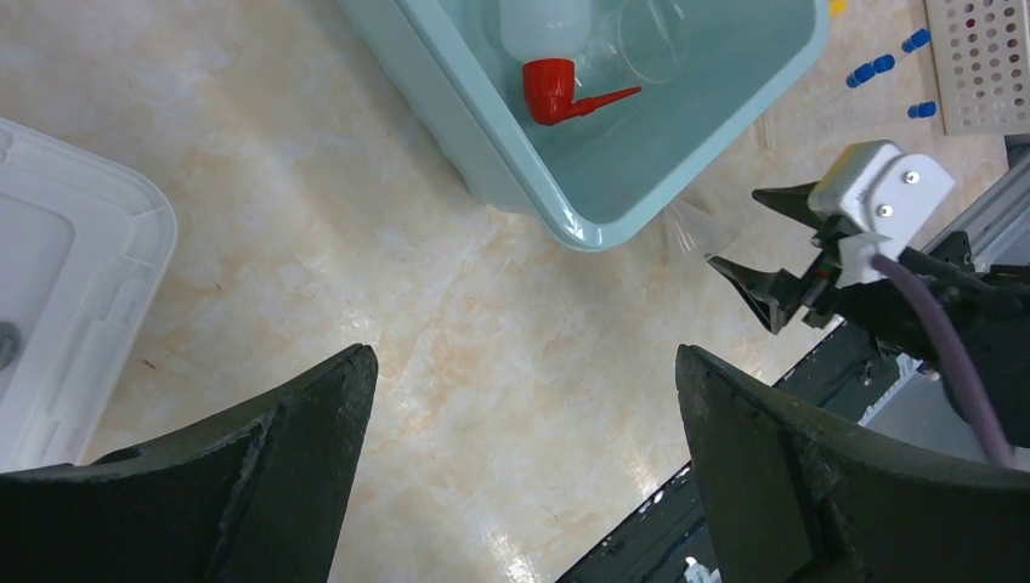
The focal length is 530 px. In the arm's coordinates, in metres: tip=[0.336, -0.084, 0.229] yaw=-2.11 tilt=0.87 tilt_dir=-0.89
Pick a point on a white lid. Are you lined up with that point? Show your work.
White lid: at (88, 219)
Spot straight below the gripper: (399, 299)
Offset right in the picture ≈ -0.160 m
Offset up in the picture ≈ 0.048 m
Picture right, in the arm's axes = (cos(yaw), sin(yaw)) = (cos(-2.11), sin(-2.11)) = (-0.513, -0.858)
Picture up, in the arm's axes = (-sin(yaw), cos(yaw)) = (0.858, -0.513)
Move = offset right × picture right + offset up × picture up = -0.160 × (-0.513, -0.858) + 0.048 × (0.858, -0.513) = (0.123, 0.113) m
New position = tip + move = (0.336, -0.084) + (0.123, 0.113) = (0.459, 0.029) m
Distance to move = √(0.123² + 0.113²) = 0.167 m
Lined up (within 0.02 m)? 0.167 ≥ 0.02, so no
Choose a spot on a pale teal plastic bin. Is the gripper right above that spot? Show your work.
Pale teal plastic bin: at (592, 173)
Spot straight below the gripper: (399, 299)
Offset right in the picture ≈ 0.100 m
Offset up in the picture ≈ 0.078 m
Picture right, in the arm's axes = (cos(yaw), sin(yaw)) = (cos(-2.11), sin(-2.11)) = (-0.513, -0.858)
Picture up, in the arm's axes = (-sin(yaw), cos(yaw)) = (0.858, -0.513)
Move = offset right × picture right + offset up × picture up = 0.100 × (-0.513, -0.858) + 0.078 × (0.858, -0.513) = (0.016, -0.126) m
New position = tip + move = (0.336, -0.084) + (0.016, -0.126) = (0.352, -0.210) m
Distance to move = √(0.016² + (-0.126)²) = 0.127 m
Lined up (within 0.02 m)? 0.127 ≥ 0.02, so no
